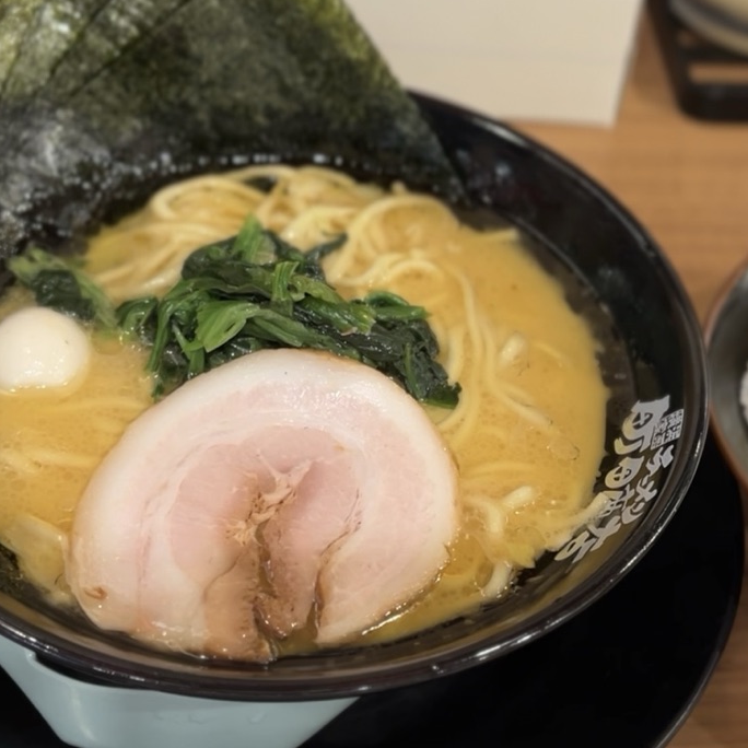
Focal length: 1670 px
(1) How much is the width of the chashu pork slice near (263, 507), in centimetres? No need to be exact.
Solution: Roughly 9 centimetres.
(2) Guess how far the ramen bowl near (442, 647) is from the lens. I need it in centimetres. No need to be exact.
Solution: Roughly 36 centimetres.
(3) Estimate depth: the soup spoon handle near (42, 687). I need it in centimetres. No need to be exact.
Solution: Roughly 38 centimetres.
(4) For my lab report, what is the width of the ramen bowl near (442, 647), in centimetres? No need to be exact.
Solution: Roughly 18 centimetres.
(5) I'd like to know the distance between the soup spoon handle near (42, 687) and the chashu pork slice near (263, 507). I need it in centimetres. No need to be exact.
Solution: Roughly 6 centimetres.
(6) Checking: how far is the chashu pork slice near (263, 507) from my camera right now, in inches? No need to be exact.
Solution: Roughly 16 inches.
